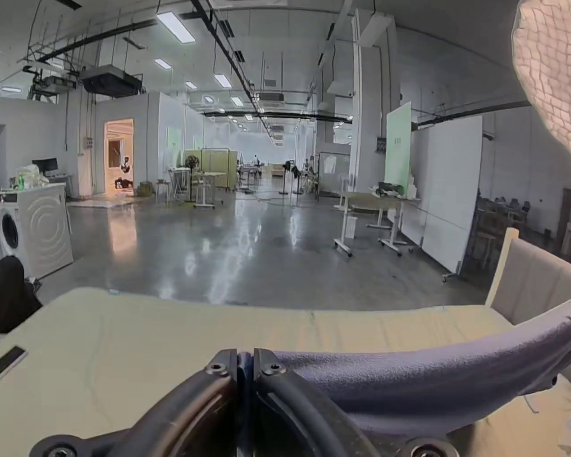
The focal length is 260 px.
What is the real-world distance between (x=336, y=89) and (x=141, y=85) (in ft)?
17.822

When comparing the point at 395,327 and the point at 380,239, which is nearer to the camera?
the point at 395,327

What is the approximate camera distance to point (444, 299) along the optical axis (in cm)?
207.9

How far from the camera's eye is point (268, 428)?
0.071 metres

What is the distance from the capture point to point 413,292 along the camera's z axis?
2.211 meters

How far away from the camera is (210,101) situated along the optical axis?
6.761 meters

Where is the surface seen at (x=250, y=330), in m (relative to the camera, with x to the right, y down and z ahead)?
(-0.107, 0.335, 0.791)

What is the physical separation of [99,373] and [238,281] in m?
1.702

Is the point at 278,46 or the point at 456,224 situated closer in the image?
the point at 456,224

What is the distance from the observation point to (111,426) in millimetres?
344

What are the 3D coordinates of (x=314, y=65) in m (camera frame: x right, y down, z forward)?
(1.017, -4.773, 6.621)

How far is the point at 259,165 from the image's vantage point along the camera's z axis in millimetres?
6664

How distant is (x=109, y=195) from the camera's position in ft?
19.349

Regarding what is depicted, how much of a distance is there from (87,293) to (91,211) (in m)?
4.845

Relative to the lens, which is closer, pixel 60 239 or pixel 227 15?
pixel 60 239

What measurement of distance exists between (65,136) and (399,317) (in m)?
8.076

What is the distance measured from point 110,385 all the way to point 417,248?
153.99 inches

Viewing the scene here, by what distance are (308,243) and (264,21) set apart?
5721 mm

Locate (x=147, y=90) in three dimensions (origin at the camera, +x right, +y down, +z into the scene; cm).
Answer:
(-379.6, -407.1, 598.6)

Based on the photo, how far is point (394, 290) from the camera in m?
2.233

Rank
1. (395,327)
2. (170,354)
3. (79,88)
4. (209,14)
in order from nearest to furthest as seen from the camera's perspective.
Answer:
1. (170,354)
2. (395,327)
3. (209,14)
4. (79,88)

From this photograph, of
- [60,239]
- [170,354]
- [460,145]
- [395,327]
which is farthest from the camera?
[460,145]

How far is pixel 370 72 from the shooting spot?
5.173 meters
